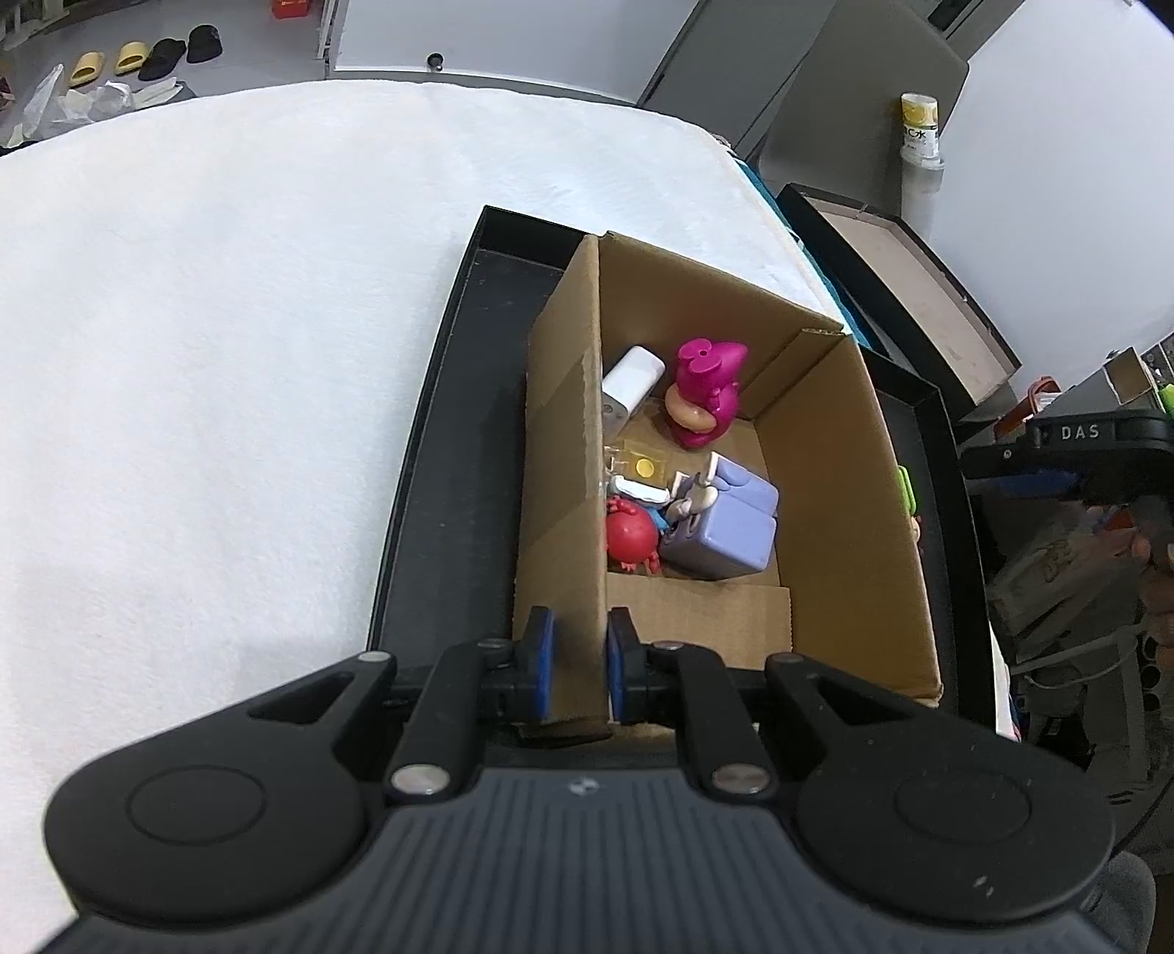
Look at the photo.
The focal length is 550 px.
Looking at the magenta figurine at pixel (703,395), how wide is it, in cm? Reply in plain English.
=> Measured across, the magenta figurine at pixel (703,395) comes to 3.8 cm.
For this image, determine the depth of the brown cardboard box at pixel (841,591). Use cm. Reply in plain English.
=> The z-distance from the camera to the brown cardboard box at pixel (841,591) is 24.3 cm.
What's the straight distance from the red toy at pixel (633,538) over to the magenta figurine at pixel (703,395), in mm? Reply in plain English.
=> In the real scene, the red toy at pixel (633,538) and the magenta figurine at pixel (703,395) are separated by 86 mm, point to point.
